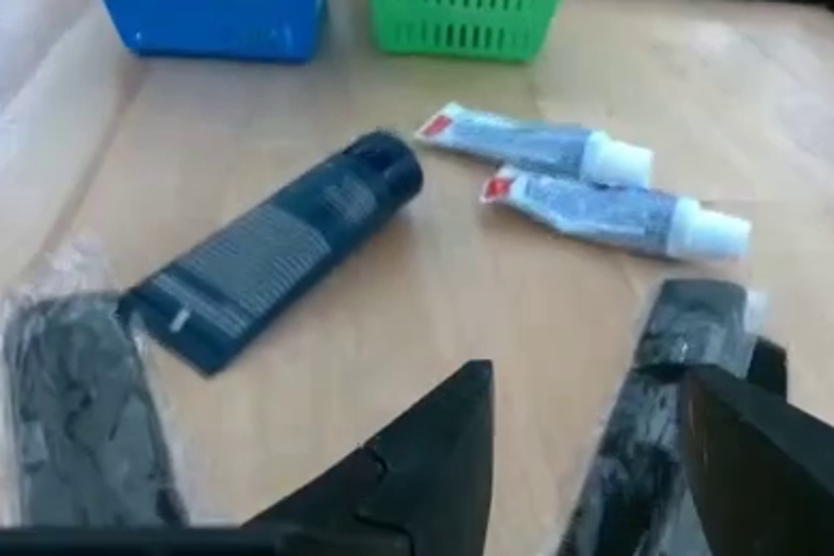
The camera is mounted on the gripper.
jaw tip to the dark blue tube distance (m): 0.137
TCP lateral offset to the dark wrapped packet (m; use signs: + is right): 0.025
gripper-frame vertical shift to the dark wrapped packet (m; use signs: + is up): -0.053
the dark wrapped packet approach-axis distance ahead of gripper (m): 0.064
